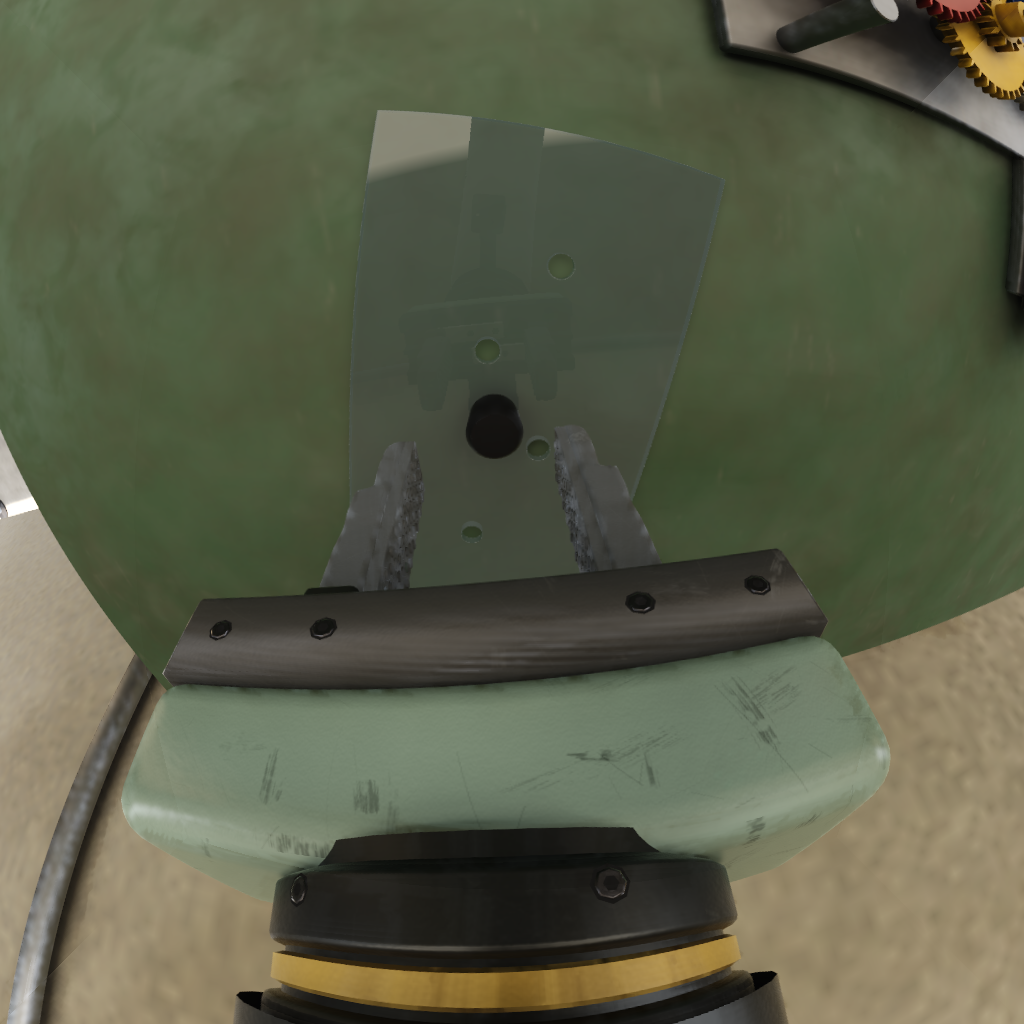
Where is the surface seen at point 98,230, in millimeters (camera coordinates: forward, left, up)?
(130, 183, 125)

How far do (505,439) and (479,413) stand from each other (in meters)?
0.014

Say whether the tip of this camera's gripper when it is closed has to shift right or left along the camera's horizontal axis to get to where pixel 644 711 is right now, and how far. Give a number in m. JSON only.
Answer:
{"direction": "right", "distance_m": 0.025}

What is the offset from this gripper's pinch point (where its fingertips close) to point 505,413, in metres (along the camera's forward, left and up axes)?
(0.011, -0.006, 0.018)

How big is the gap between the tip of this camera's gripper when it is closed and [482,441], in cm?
1.8

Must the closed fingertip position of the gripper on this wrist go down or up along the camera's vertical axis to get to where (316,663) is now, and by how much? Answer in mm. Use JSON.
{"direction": "down", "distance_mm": 41}

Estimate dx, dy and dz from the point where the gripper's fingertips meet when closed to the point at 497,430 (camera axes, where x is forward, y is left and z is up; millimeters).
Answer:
(14, -3, 12)

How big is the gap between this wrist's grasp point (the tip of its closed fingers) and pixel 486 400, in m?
0.032

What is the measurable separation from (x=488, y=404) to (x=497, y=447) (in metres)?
0.017

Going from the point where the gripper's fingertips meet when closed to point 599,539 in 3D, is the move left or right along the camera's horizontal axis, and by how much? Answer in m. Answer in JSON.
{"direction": "right", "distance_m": 0.028}

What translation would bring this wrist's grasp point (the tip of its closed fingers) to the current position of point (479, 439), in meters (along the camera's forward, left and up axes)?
(0.016, 0.004, 0.009)

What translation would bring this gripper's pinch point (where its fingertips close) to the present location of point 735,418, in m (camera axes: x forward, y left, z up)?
(0.039, -0.111, 0.025)

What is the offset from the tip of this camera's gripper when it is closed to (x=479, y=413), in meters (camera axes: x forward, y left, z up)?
(0.012, 0.004, 0.018)

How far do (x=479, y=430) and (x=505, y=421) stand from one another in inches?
0.40

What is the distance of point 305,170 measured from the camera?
135mm

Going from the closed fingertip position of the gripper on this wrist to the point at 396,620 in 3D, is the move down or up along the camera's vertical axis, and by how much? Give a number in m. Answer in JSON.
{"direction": "down", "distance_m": 0.035}

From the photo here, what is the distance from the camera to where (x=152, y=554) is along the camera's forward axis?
0.231m

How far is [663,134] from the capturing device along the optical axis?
0.437ft

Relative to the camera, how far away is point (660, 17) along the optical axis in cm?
10.4

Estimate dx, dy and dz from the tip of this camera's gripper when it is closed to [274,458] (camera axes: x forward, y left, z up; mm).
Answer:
(40, 101, 7)
